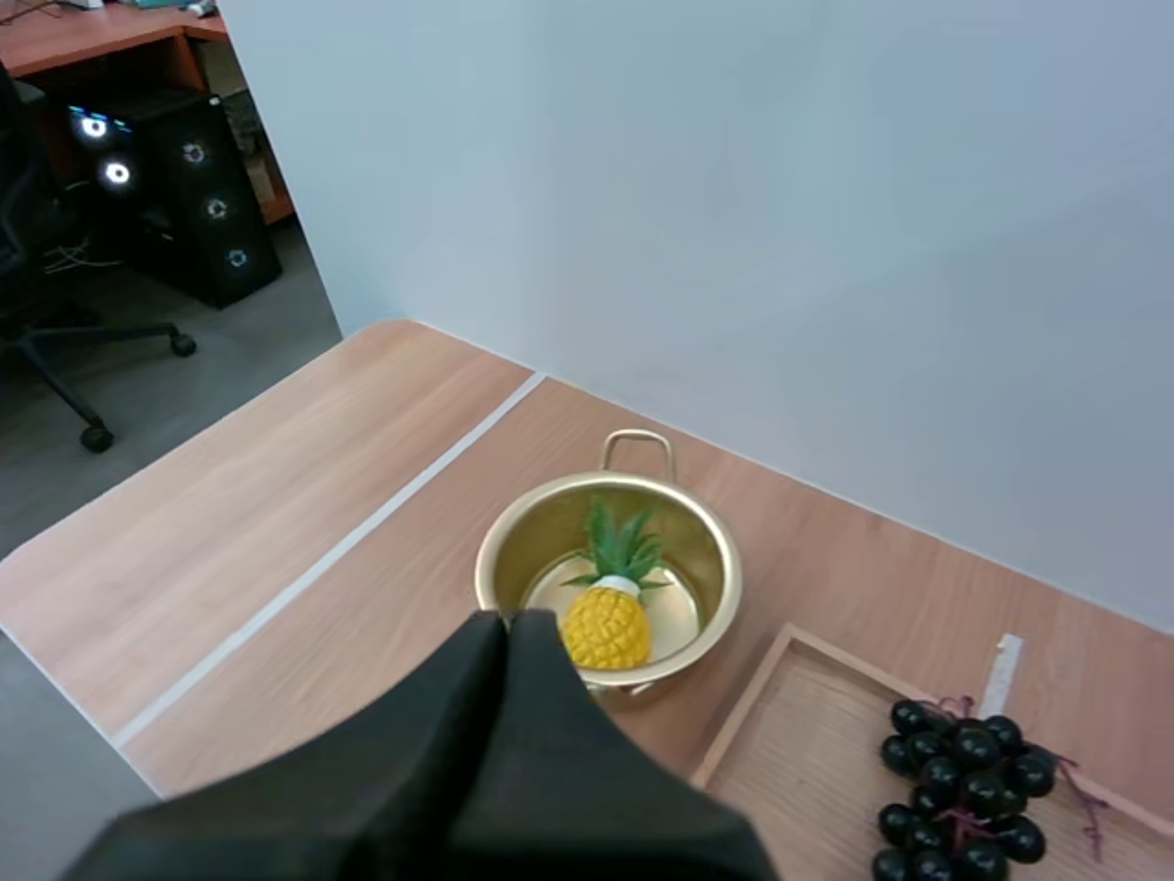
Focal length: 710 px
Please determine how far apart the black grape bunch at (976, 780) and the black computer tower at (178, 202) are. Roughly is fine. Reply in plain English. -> Approximately 2122 millimetres.
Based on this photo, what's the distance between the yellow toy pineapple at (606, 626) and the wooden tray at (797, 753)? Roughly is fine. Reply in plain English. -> Looks like 135 millimetres.
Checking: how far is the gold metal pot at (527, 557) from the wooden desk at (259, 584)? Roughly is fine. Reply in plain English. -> About 210 millimetres, straight-line.
